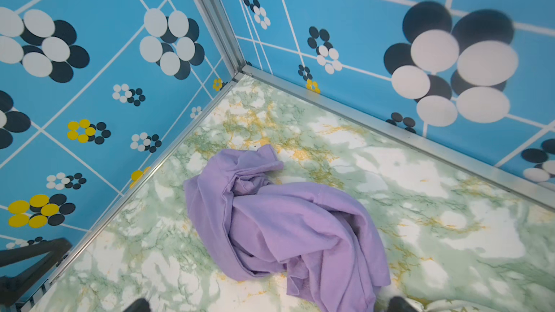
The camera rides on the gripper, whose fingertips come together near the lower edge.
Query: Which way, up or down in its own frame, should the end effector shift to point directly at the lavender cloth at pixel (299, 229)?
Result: down
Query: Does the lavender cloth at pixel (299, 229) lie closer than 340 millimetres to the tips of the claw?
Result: yep
